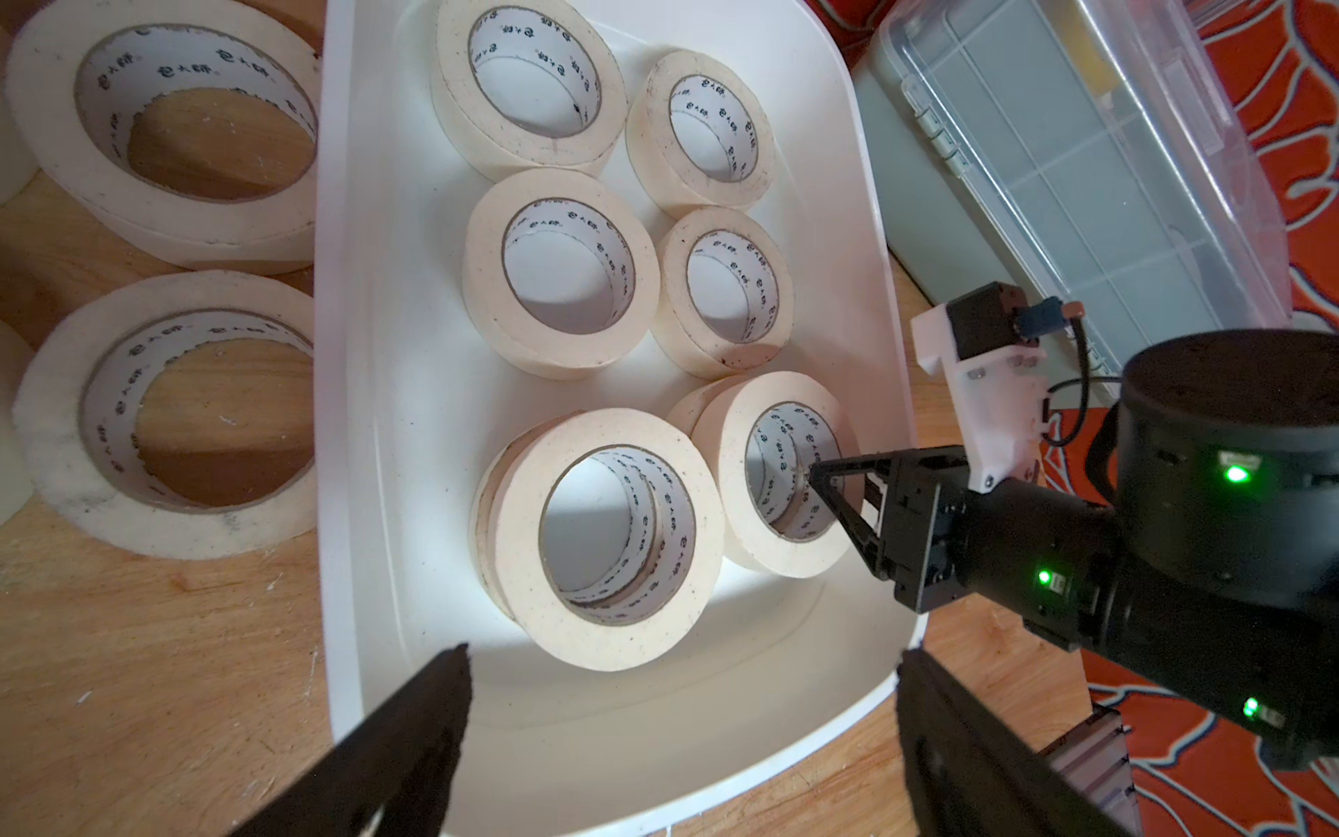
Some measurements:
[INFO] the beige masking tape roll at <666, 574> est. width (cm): 11.6
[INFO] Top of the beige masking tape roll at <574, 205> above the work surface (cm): 3.9
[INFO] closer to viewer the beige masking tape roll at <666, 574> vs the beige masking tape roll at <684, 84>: beige masking tape roll at <666, 574>
